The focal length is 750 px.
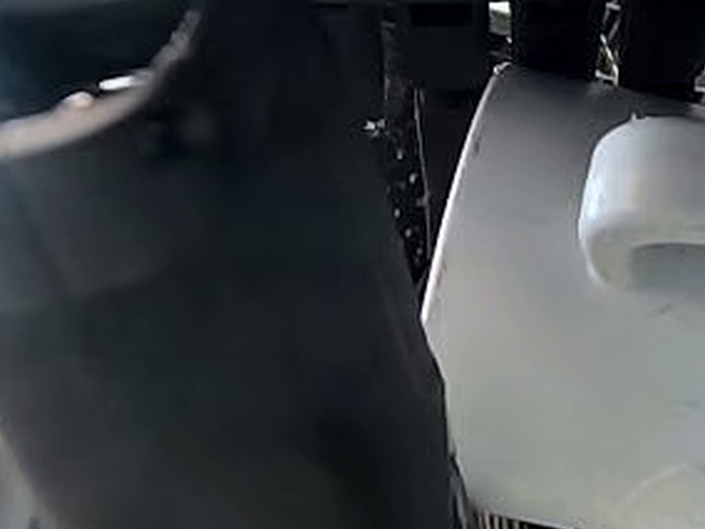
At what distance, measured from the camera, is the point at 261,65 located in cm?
5.2

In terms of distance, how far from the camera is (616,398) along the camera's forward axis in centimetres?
8.7

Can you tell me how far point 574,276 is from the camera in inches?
3.45

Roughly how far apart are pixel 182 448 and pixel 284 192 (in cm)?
2.0

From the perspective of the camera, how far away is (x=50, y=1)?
0.053 meters

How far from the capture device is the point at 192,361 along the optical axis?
57 millimetres

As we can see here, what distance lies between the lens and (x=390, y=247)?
63 millimetres

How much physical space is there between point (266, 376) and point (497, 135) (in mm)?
50

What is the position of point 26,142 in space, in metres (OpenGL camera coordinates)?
(-0.019, 0.007, -0.048)

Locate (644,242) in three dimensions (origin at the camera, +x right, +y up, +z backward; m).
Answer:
(0.032, 0.002, -0.077)

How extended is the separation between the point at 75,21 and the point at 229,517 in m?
0.038

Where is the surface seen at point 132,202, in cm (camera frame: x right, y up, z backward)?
(-1.4, 0.4, -5.1)

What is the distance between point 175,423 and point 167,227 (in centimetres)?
1.5

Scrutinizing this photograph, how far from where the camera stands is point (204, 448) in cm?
6.0

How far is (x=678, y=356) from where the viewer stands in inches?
3.34

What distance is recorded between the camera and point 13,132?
49 millimetres

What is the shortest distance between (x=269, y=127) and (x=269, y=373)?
1.8 cm

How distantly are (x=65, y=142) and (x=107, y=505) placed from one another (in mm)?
29
